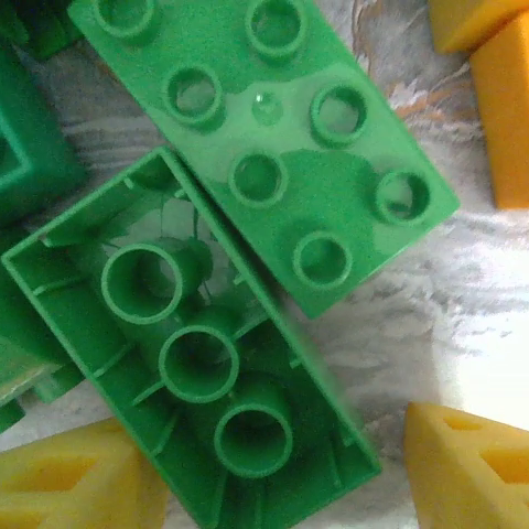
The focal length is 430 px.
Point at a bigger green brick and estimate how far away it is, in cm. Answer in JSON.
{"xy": [269, 109], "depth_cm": 6.8}
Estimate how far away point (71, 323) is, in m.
0.07
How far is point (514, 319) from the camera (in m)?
0.09
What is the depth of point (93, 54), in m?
0.09
